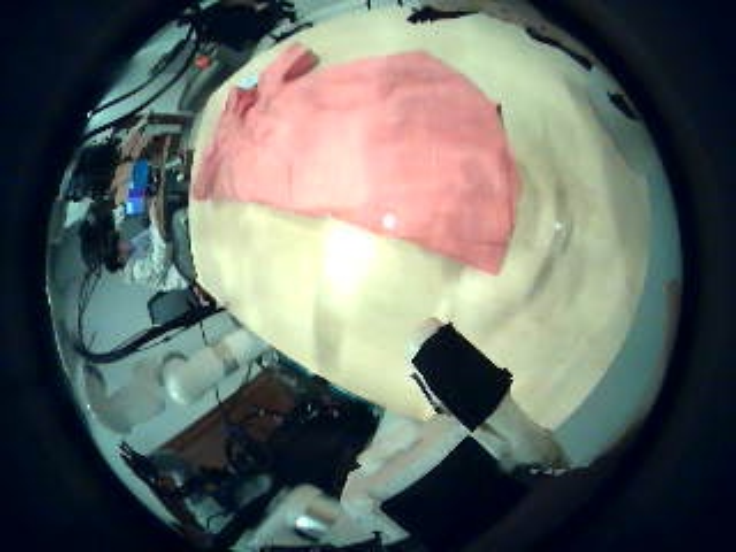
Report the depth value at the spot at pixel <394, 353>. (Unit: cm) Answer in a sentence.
Along the camera's viewing axis, the spot at pixel <394, 353> is 24 cm out.
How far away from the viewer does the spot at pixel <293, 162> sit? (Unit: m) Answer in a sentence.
The distance from the camera to the spot at pixel <293, 162> is 0.20 m.
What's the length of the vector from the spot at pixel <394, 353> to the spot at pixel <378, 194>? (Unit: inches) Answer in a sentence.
The actual distance between the spot at pixel <394, 353> and the spot at pixel <378, 194> is close to 8 in.
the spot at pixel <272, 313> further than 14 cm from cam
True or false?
True.
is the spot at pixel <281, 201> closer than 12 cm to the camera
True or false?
False.
